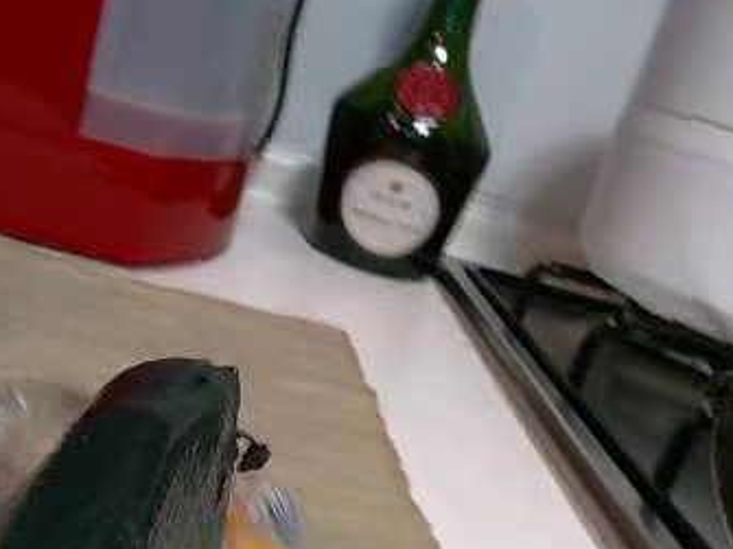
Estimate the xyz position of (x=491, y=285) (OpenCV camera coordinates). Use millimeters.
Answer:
(78, 7, 540)

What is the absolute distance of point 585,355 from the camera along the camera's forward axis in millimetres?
395

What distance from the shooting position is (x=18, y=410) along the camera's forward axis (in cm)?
16.4

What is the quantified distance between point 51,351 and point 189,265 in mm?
141

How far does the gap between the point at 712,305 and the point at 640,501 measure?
15.5cm

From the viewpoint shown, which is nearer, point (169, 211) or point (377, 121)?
point (169, 211)

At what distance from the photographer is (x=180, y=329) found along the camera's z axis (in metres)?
0.337

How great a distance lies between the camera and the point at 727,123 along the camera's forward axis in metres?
0.408

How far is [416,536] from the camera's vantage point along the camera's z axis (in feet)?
0.799

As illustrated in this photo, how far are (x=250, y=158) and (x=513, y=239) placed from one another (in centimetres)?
23.1

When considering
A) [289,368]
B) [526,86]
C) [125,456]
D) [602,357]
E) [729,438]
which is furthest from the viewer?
[526,86]

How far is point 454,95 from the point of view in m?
0.497

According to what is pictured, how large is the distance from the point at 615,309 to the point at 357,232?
152mm

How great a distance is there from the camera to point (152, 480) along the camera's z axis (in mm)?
70

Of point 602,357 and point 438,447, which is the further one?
point 602,357

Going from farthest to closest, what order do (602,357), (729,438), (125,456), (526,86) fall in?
1. (526,86)
2. (602,357)
3. (729,438)
4. (125,456)

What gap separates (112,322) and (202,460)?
0.253 metres

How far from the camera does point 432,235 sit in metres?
0.513

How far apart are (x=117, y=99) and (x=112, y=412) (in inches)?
12.08

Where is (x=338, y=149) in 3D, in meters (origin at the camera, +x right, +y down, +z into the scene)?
(-0.015, -0.070, 0.503)

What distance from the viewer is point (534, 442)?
1.119 ft

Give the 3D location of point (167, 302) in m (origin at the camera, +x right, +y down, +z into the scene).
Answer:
(-0.079, 0.012, 0.361)

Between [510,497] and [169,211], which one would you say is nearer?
[510,497]
